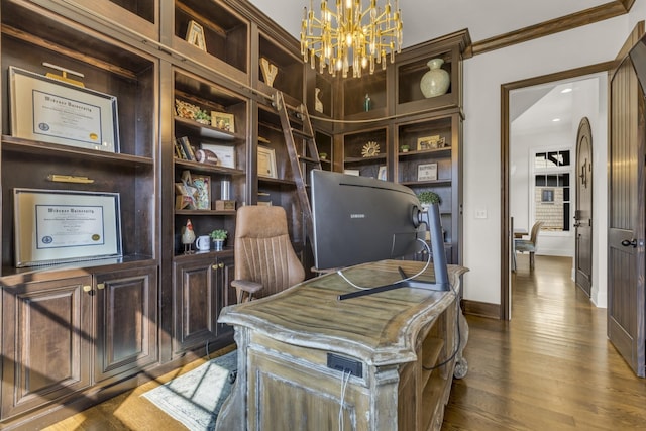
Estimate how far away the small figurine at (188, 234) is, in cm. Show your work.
Opposite edges: (188, 219), (188, 253)
Actual size ≈ 27.1 cm
Apparent size = 253 - 219 = 34 px
Focal length ≈ 300 px
Depth = focal length × actual size / apparent size = 300 × 27.1 / 34 = 239.1 cm
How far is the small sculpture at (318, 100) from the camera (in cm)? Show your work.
Opposite edges: (318, 87), (319, 112)
Actual size ≈ 31.3 cm
Apparent size = √((319 - 318)² + (112 - 87)²) = 25 px
Depth = focal length × actual size / apparent size = 300 × 31.3 / 25 = 375.6 cm
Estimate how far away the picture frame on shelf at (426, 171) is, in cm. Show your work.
Opposite edges: (417, 171), (437, 171)
Actual size ≈ 24.2 cm
Apparent size = 437 - 417 = 20 px
Depth = focal length × actual size / apparent size = 300 × 24.2 / 20 = 363.0 cm
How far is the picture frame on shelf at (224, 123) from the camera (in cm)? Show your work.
Opposite edges: (210, 121), (234, 121)
Actual size ≈ 21.8 cm
Apparent size = 234 - 210 = 24 px
Depth = focal length × actual size / apparent size = 300 × 21.8 / 24 = 272.5 cm
